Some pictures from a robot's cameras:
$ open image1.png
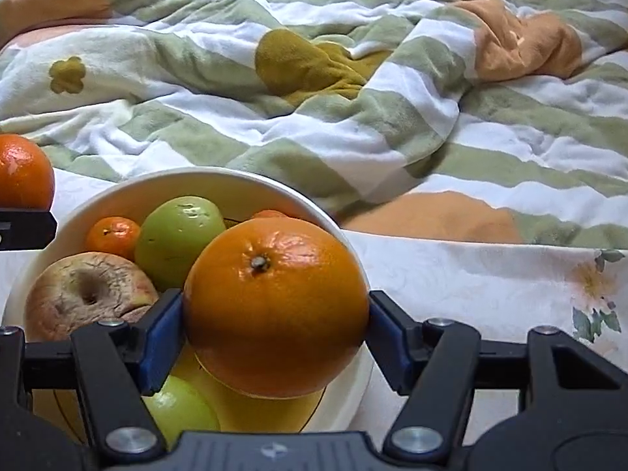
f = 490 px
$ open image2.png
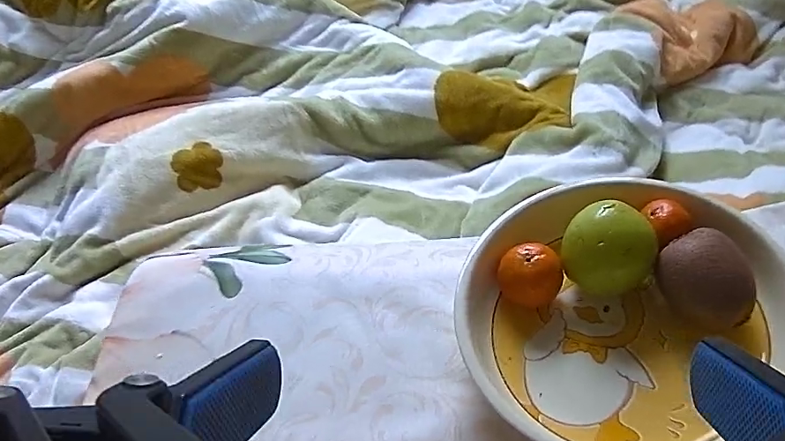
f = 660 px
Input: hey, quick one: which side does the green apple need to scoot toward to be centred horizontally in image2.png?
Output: left
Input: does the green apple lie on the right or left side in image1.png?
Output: left
